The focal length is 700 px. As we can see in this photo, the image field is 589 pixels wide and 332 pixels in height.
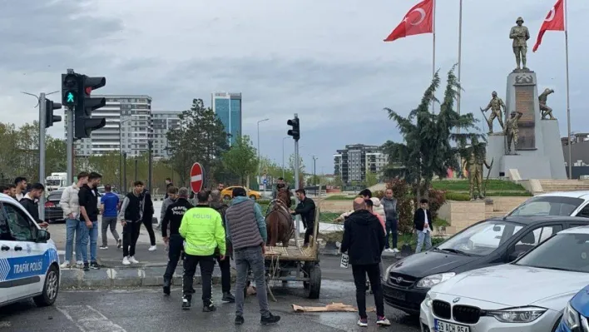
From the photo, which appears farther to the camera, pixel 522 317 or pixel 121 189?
pixel 121 189

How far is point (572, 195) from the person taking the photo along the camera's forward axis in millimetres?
13031

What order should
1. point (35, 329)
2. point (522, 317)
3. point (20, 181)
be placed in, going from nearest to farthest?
1. point (522, 317)
2. point (35, 329)
3. point (20, 181)

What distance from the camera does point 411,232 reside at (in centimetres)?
2297

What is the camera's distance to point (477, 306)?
672 centimetres

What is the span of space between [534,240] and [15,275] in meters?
6.91

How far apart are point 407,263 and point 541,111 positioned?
38504 mm

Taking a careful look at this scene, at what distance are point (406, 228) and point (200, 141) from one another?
2254 inches

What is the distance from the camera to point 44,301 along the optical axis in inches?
397

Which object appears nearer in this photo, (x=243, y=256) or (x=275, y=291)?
(x=243, y=256)

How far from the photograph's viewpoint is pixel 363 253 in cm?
902

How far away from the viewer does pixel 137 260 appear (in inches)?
635

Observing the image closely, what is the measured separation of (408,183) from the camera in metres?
21.6

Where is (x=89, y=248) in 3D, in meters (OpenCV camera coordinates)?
(-4.09, 1.64, 13.87)

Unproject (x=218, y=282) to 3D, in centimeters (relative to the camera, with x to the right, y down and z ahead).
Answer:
(-141, 215, 1287)

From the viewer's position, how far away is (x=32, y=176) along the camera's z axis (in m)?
74.7

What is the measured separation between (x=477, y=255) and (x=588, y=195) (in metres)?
4.61

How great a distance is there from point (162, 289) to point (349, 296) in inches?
128

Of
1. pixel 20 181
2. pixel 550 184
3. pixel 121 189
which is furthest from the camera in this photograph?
pixel 121 189

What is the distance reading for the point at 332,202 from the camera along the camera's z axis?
3500 centimetres

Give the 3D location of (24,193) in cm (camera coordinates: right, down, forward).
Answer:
(-618, 63, 1595)

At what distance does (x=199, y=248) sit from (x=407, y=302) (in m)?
2.99

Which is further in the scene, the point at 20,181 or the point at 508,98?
the point at 508,98
